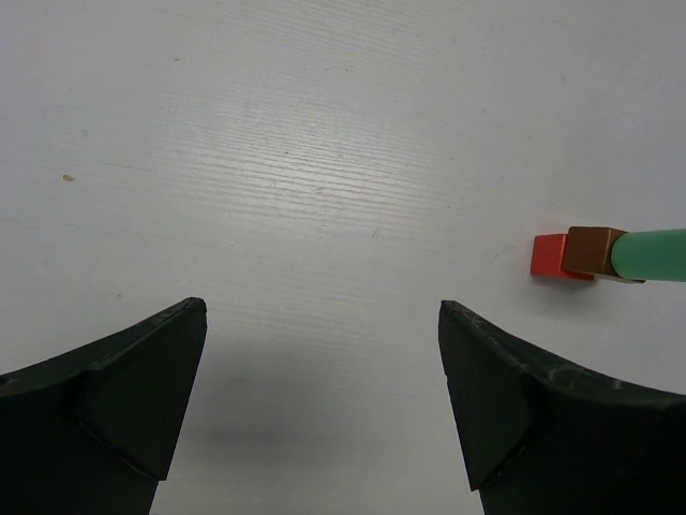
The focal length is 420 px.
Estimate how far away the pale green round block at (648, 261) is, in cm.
24.1
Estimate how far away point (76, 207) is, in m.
0.261
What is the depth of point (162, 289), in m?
0.270
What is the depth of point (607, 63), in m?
0.321
